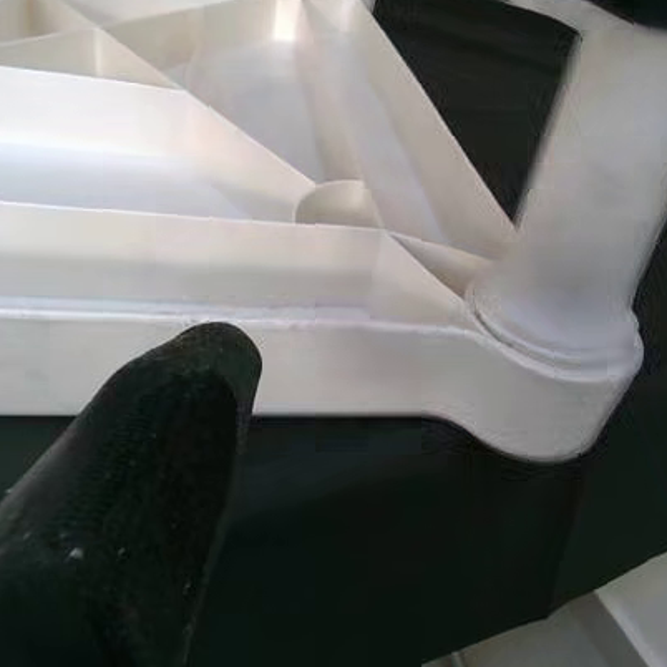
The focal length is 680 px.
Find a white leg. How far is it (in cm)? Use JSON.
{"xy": [641, 90], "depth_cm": 15.7}
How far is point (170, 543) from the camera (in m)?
0.066
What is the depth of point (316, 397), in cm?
20.5
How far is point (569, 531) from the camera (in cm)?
26.1
